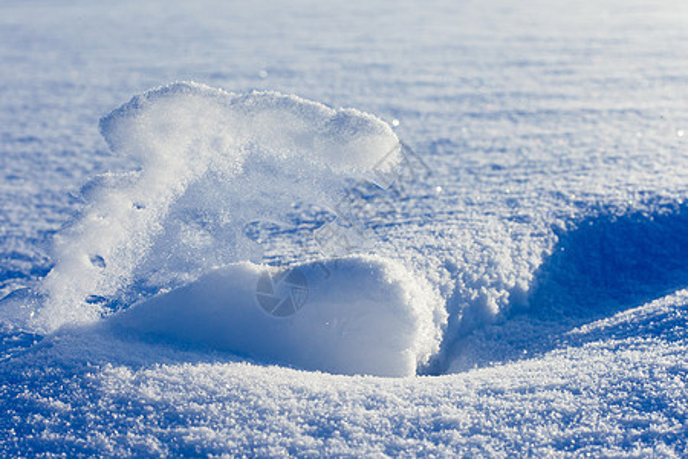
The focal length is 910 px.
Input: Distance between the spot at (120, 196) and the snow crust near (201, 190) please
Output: 1.8 inches
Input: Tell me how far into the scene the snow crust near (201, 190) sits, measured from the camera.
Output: 20.5 inches
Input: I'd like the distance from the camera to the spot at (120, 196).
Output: 20.1 inches
